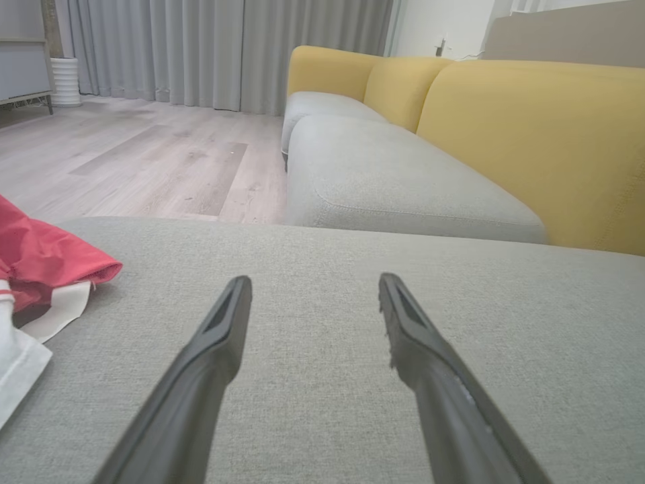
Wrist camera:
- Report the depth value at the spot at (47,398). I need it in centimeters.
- around 19.2cm
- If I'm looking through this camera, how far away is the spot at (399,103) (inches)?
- around 73.5in
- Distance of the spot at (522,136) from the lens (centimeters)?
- around 93.6cm
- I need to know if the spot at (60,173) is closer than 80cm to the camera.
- nope
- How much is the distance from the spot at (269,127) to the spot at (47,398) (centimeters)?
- around 304.0cm
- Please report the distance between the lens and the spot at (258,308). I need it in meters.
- around 0.287m
